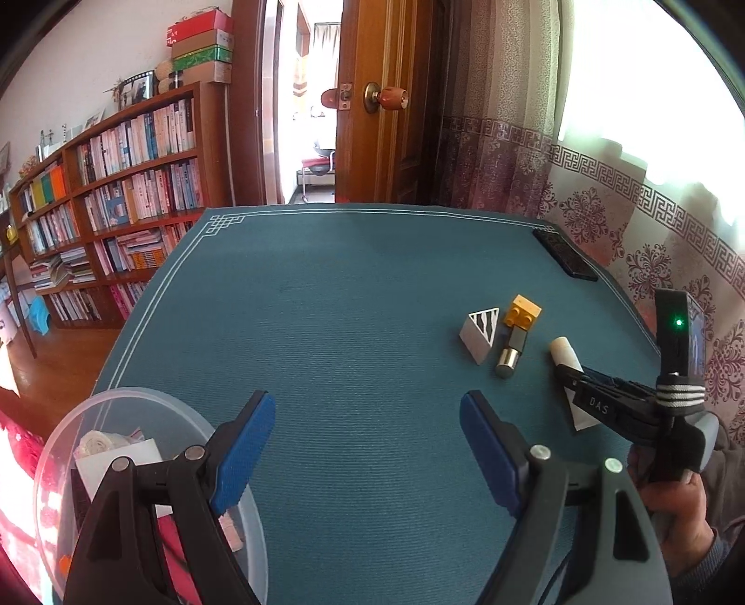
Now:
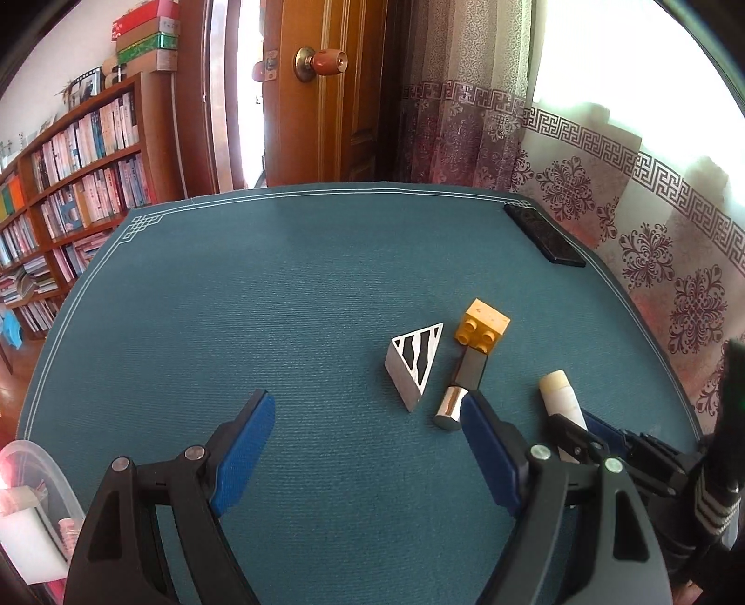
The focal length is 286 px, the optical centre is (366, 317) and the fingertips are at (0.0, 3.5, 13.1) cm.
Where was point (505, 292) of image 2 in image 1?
[536, 296]
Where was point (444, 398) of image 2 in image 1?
[501, 356]
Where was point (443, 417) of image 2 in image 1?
[502, 366]
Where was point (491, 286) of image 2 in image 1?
[527, 291]
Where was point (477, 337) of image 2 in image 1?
[519, 320]
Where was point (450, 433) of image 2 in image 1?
[505, 379]
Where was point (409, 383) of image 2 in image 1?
[481, 341]
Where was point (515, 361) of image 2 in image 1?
[545, 341]
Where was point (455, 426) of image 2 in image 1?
[508, 373]
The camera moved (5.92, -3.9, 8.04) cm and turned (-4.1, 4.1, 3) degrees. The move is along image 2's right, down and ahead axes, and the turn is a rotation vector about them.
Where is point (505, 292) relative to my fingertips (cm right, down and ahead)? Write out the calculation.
In image 1: (536, 296)
Lens distortion: too large to triangulate
Depth by eye ≈ 26.7 cm
Right of the camera ≈ 14.2 cm
Down from the camera ≈ -2.6 cm
From the fingertips = (right, down, depth) - fingertips = (14.2, -2.6, 26.7) - (0.0, 3.5, 13.1) = (14.2, -6.1, 13.6) cm
Between the fingers? no
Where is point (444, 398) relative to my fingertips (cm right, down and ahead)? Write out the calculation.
In image 1: (501, 356)
Lens distortion: small
Without the rotation = (501, 356) rotated by (4.1, -4.1, -3) degrees = (477, 328)
Shift in y = 328 - 398 = -70 px
Pixels from centre = 328 - 317 = 11 px
Depth = (focal length × move down - pixels from centre × move ahead) / shift = (286 × (-3.9) - 11 × 8.04) / (-70) = (-1115.4 - 88.44) / (-70) = -1203.84 / (-70) = 17.2 cm
Right of the camera ≈ 5.0 cm
Down from the camera ≈ 5.2 cm
From the fingertips = (right, down, depth) - fingertips = (5.0, 5.2, 17.2) - (0.0, 3.5, 13.1) = (5.0, 1.7, 4.1) cm
Between the fingers? no
